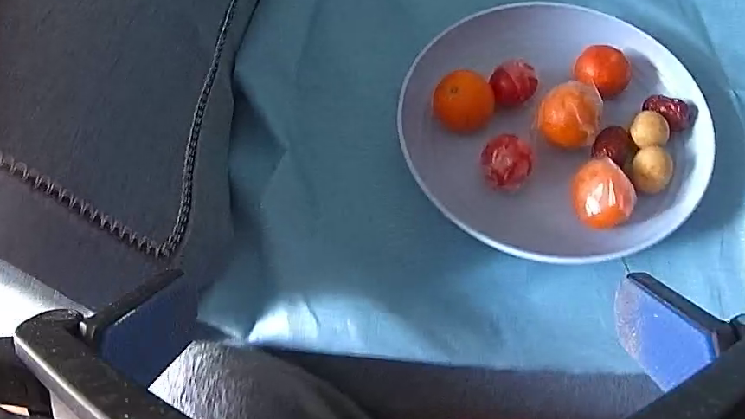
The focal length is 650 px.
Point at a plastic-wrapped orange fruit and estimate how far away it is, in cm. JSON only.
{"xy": [570, 108], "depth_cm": 36.5}
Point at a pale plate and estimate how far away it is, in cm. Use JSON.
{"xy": [532, 222], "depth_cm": 35.2}
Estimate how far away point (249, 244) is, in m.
0.342
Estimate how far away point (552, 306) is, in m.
0.329
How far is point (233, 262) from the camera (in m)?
0.336
